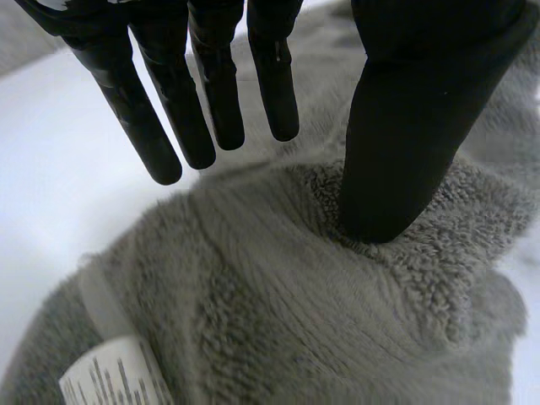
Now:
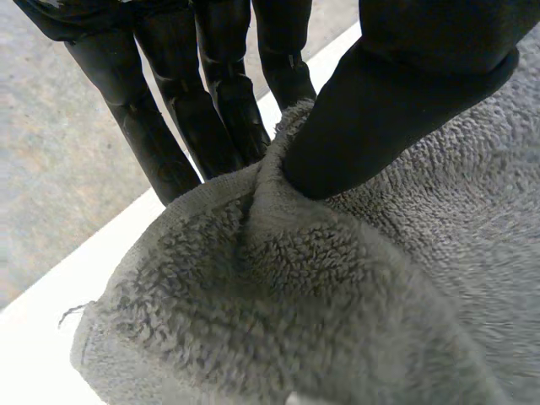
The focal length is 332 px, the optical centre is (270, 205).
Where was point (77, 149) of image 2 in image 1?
out of view
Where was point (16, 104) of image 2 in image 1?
out of view
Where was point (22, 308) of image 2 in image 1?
out of view
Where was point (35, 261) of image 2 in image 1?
out of view
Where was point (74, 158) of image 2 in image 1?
out of view
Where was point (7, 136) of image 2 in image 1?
out of view
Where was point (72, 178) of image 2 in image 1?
out of view
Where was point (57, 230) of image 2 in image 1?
out of view
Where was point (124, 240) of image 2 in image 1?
out of view
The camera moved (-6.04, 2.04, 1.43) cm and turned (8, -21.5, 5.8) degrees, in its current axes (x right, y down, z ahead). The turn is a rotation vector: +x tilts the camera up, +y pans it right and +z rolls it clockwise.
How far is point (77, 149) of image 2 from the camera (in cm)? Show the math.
In image 1: out of view, so can't triangulate
Estimated depth: about 53.5 cm
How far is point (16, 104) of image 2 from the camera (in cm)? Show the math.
In image 1: out of view, so can't triangulate
Estimated depth: about 48.3 cm
